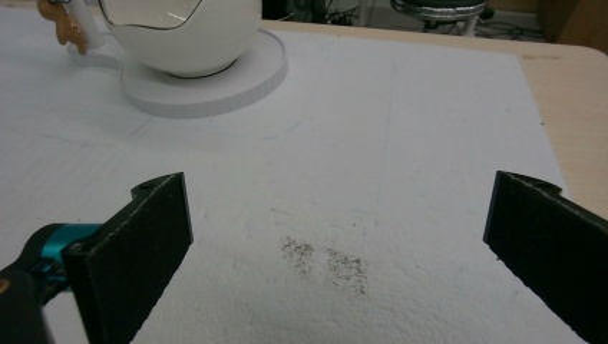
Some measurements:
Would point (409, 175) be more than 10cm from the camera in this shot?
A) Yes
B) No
A
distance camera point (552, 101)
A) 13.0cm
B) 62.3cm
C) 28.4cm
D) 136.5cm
C
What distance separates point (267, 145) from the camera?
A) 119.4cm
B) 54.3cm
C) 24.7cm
C
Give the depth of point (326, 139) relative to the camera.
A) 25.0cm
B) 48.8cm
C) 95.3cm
A
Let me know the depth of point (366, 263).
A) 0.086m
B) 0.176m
B
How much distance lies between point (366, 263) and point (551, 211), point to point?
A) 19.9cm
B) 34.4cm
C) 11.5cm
C
